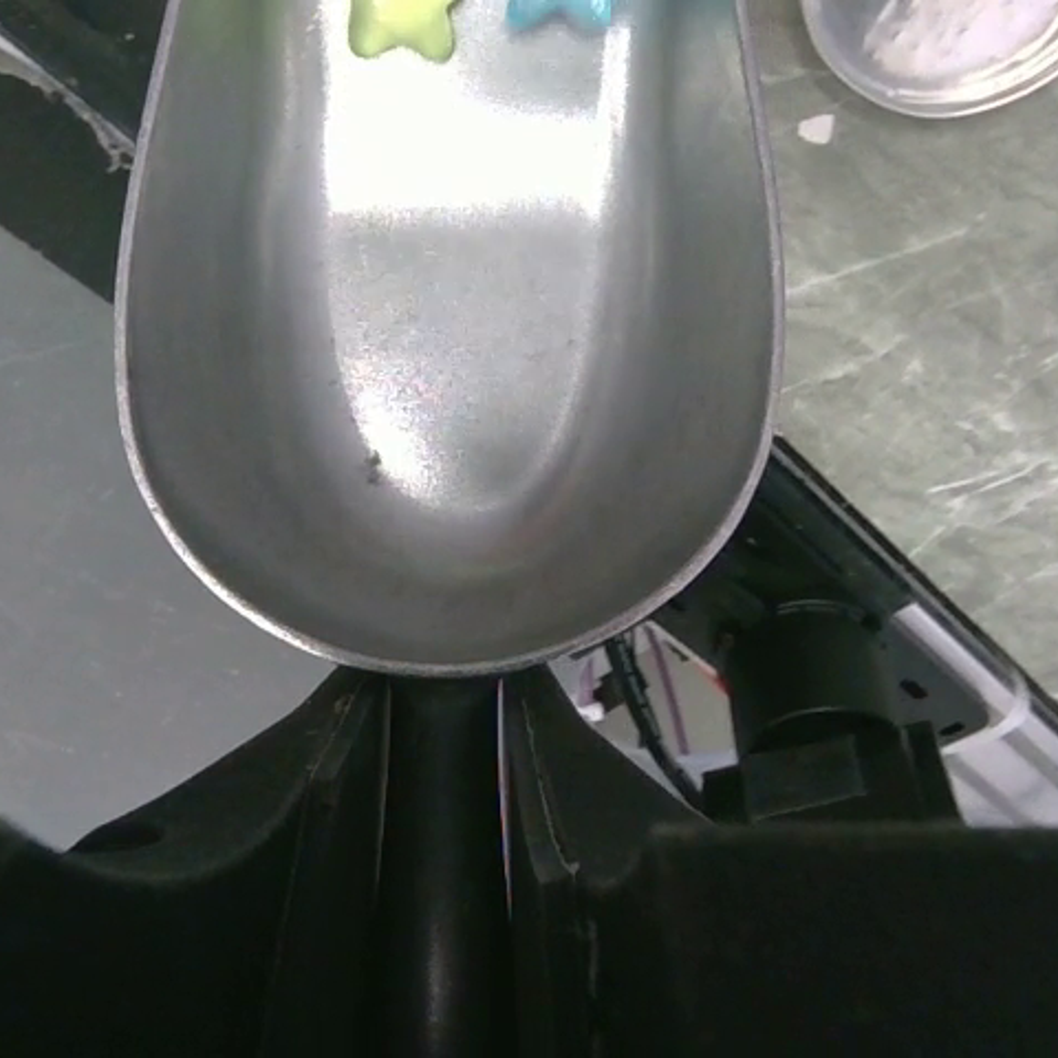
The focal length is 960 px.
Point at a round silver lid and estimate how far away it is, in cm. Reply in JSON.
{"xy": [940, 56], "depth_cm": 26.0}
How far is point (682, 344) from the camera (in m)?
0.14
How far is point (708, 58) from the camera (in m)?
0.14
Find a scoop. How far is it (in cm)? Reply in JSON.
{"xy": [452, 247], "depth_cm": 14.8}
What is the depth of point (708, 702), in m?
0.43
